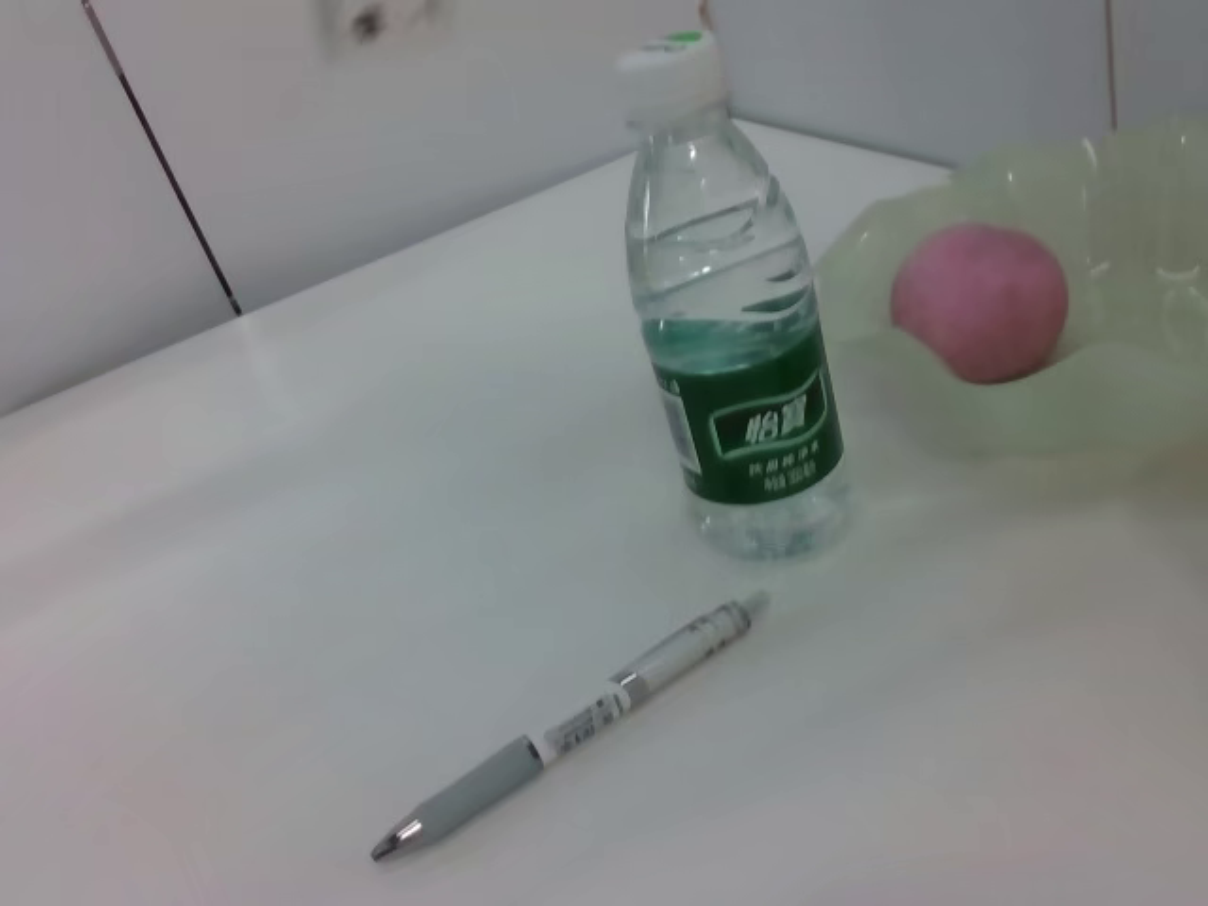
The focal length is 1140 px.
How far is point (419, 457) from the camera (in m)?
0.56
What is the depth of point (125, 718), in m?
0.44
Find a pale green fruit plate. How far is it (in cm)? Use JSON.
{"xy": [1118, 206], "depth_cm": 50.6}
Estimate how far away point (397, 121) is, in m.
0.82
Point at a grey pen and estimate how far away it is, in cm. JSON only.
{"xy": [521, 759], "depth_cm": 35.2}
